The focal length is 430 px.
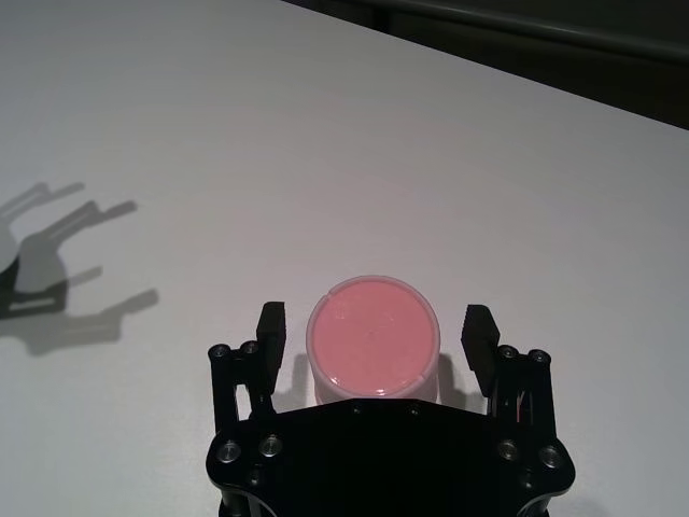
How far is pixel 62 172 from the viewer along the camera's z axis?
33.6 centimetres

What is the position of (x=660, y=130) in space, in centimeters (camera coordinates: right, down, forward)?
(23.8, -10.0, 31.9)

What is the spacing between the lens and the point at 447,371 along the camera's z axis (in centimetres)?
24.3

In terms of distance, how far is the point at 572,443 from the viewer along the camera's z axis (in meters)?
0.22

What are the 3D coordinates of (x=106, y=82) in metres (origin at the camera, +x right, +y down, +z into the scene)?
(-0.223, -0.167, 0.388)

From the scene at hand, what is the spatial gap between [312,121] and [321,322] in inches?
8.86

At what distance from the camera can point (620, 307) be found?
10.04 inches

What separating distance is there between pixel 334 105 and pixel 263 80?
2.89 inches

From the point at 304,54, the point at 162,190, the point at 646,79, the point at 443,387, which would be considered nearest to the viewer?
the point at 443,387

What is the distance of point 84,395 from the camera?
24.8cm

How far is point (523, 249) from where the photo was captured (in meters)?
0.28

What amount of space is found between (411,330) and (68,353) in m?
0.22

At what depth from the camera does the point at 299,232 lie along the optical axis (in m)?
0.30

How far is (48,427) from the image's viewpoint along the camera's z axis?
0.24m

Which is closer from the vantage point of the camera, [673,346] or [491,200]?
[673,346]

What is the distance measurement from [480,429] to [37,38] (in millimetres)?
545

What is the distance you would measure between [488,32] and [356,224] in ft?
2.25

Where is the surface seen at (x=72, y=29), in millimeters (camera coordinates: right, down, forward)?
(-282, -240, 432)

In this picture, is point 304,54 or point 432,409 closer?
point 432,409

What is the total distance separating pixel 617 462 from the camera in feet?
0.70

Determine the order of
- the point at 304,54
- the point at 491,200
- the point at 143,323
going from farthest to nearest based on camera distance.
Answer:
1. the point at 304,54
2. the point at 491,200
3. the point at 143,323

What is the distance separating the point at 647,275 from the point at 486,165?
128 mm

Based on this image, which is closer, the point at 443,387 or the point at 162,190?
the point at 443,387
